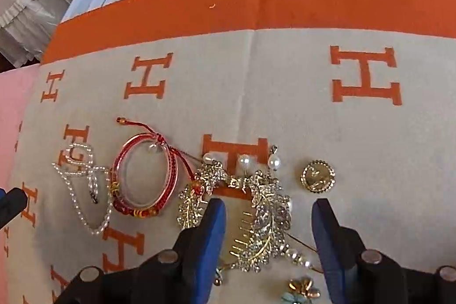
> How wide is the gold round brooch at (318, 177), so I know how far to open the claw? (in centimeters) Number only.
2.0
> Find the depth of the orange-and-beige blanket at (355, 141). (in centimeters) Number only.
15.7
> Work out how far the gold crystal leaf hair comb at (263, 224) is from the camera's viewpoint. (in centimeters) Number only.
15.0
